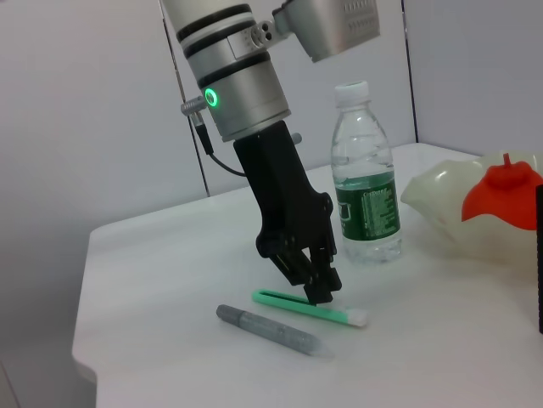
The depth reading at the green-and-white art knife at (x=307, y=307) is 44.9 cm.
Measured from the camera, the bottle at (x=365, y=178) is 48.8 cm away.
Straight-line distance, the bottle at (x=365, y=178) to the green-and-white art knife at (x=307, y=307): 13.3 cm.
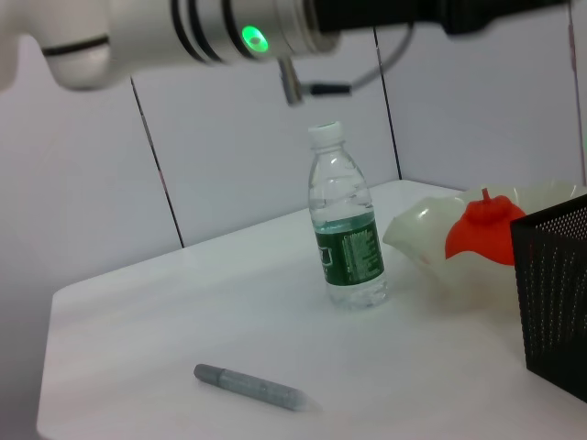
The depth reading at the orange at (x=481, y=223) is 52.2 cm.
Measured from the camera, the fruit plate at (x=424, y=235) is 60.0 cm away.
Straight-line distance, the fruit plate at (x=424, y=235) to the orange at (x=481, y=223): 8.7 cm.
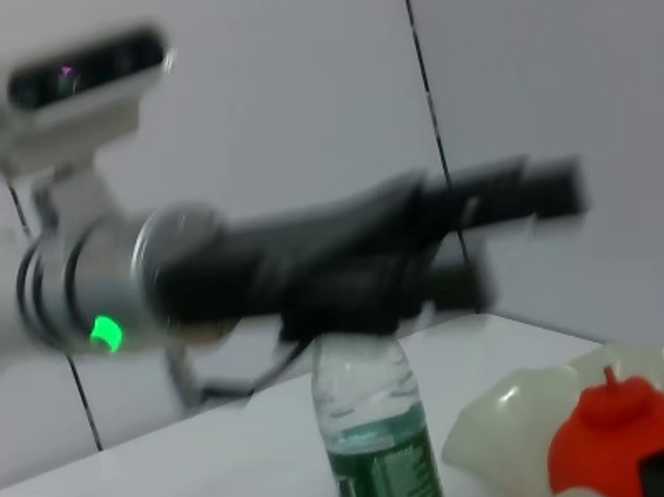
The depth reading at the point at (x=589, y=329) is 86.4 cm.
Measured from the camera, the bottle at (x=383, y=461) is 54.3 cm away.
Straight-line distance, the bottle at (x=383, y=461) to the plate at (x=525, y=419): 14.0 cm.
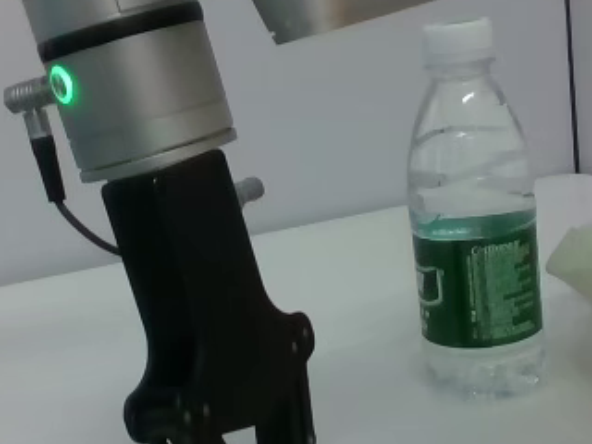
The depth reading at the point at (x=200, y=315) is 36.6 cm.
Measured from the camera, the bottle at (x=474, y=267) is 51.4 cm away.
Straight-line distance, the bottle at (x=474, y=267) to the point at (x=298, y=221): 43.2 cm.
